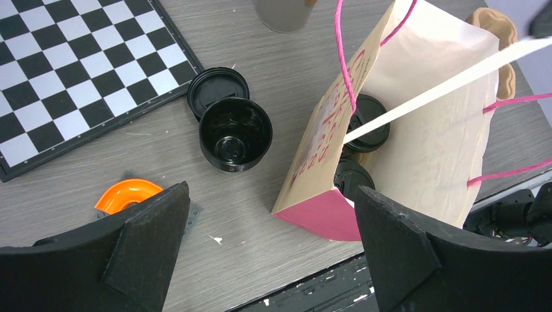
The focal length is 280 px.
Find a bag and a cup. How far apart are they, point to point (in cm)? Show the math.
Bag: at (426, 162), depth ≈ 30.6 cm
Cup: at (234, 123), depth ≈ 40.5 cm
Offset across the image ≈ 23.0 cm
Depth offset = 40.5 − 30.6 = 9.9 cm
Distance = √(offset across the image² + depth offset²) = √(23.0² + 9.9²) = 25.0 cm
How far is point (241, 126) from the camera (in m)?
0.41
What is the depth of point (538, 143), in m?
0.62
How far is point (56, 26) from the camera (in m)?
0.43
